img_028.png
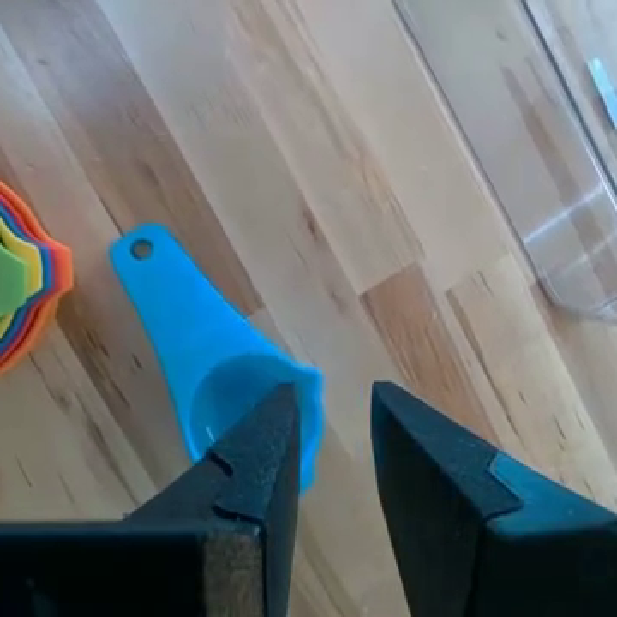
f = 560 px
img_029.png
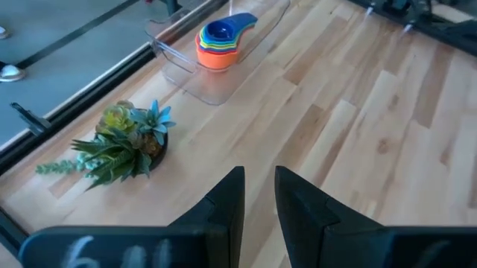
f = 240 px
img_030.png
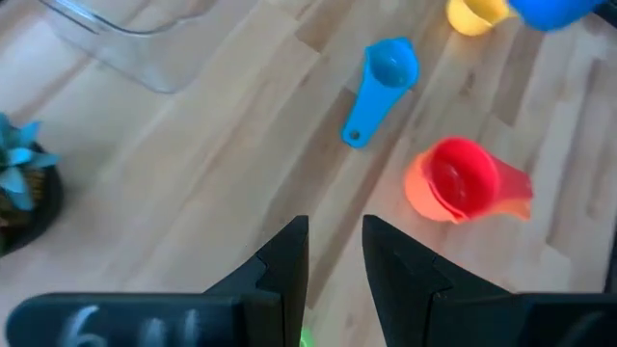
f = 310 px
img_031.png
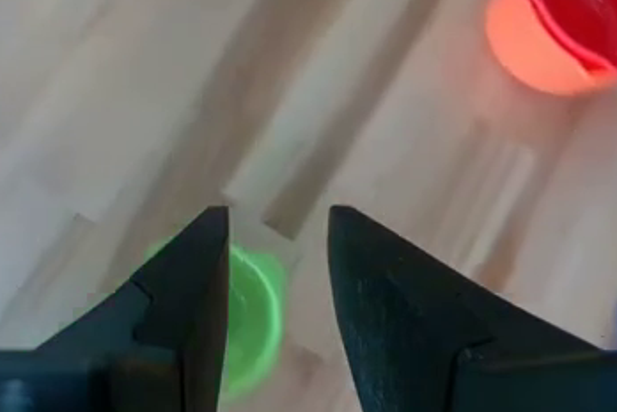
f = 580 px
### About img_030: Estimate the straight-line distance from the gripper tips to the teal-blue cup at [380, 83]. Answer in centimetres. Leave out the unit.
27.7

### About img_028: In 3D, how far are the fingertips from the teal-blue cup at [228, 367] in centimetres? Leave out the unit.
14.1

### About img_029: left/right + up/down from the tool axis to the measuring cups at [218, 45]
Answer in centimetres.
left: 5.1, then up: 6.2

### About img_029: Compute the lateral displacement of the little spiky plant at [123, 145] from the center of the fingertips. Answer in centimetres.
left: 15.1

